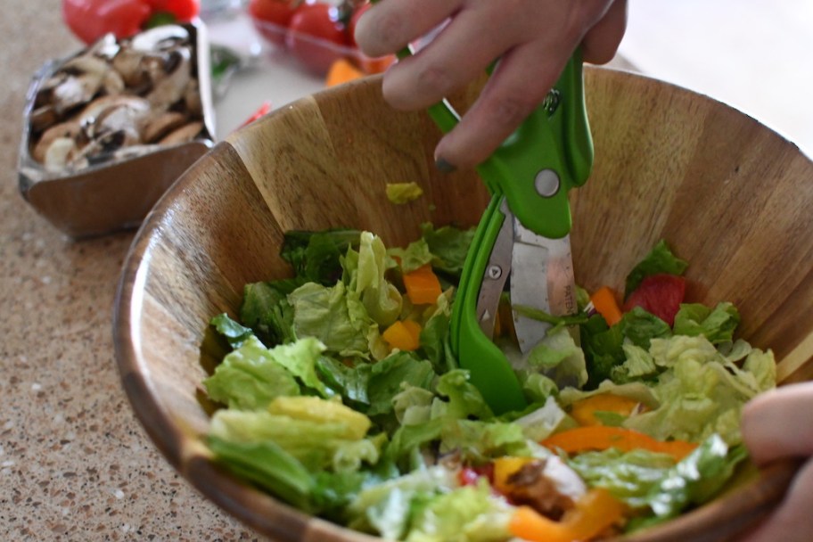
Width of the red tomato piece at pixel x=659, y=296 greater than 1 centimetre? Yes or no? yes
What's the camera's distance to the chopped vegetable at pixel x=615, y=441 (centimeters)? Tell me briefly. About 56.0 centimetres.
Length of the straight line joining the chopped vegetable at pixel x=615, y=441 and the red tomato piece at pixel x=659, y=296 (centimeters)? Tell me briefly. The distance is about 11.2 centimetres.
